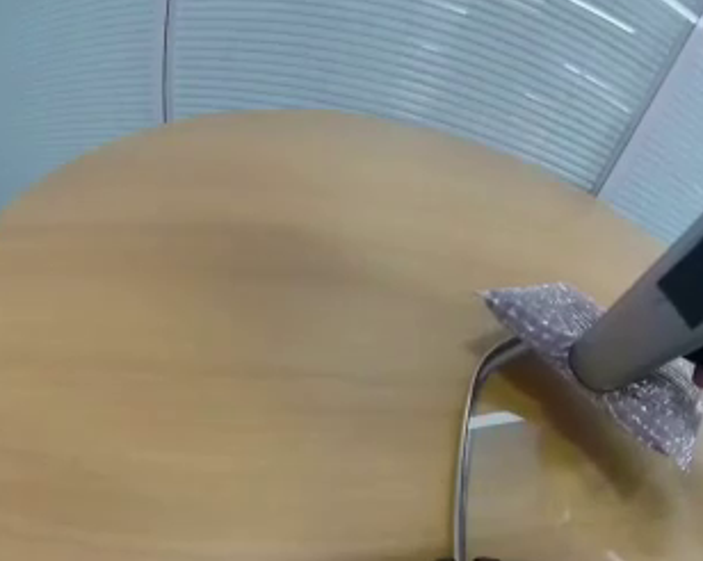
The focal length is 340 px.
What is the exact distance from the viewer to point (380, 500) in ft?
0.353

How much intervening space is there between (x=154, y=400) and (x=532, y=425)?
0.174 m

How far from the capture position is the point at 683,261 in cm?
7.4

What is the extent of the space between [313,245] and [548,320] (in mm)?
168

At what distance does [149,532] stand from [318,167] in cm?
36.6

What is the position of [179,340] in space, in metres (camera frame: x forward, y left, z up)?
(0.169, 0.084, -0.025)

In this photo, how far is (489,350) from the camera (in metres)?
0.185

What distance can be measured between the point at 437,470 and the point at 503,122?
2.566 feet

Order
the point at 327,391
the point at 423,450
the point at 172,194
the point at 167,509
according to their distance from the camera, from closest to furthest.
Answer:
the point at 167,509 → the point at 423,450 → the point at 327,391 → the point at 172,194

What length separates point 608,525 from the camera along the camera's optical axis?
9.4cm

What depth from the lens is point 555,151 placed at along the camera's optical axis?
2.306 feet

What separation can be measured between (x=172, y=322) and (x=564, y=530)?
211 millimetres

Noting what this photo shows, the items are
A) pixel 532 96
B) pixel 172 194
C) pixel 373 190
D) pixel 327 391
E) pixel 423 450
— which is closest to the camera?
pixel 423 450

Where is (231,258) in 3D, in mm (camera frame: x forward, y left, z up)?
(231, 75, 15)

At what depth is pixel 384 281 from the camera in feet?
0.749

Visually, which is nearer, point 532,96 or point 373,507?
point 373,507

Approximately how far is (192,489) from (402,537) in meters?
0.078

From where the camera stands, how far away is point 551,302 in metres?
0.155

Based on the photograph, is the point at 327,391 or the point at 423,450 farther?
the point at 327,391

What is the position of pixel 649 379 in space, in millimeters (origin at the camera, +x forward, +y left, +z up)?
(109, -128, -35)

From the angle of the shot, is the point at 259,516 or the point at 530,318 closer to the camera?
the point at 259,516

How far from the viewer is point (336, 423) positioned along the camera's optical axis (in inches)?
5.36

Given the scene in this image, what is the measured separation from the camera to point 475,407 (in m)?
0.147
